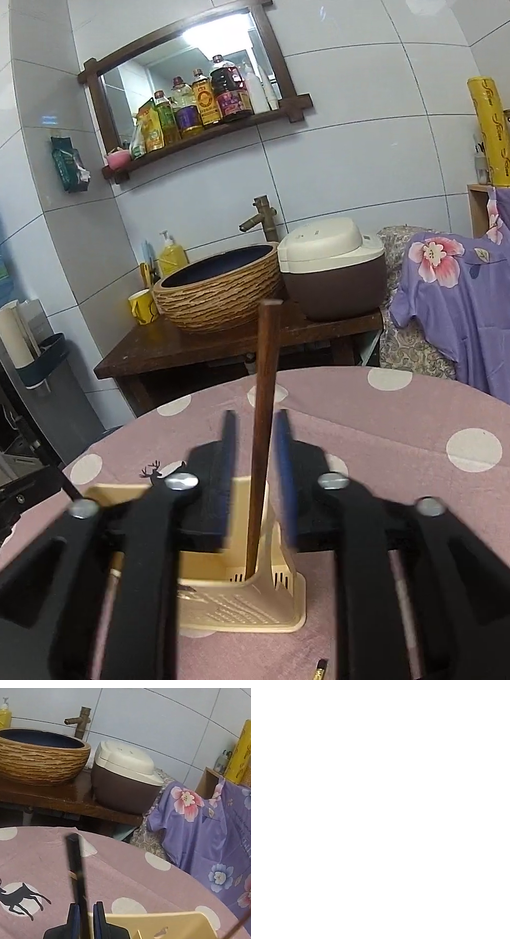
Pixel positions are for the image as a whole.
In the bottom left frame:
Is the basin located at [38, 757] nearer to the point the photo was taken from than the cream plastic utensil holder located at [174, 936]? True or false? false
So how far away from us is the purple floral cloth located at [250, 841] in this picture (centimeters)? about 83.4 cm
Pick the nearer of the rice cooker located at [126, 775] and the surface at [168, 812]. the rice cooker located at [126, 775]
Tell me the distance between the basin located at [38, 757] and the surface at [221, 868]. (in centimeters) about 84.7 cm
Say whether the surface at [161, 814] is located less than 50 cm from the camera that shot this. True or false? false
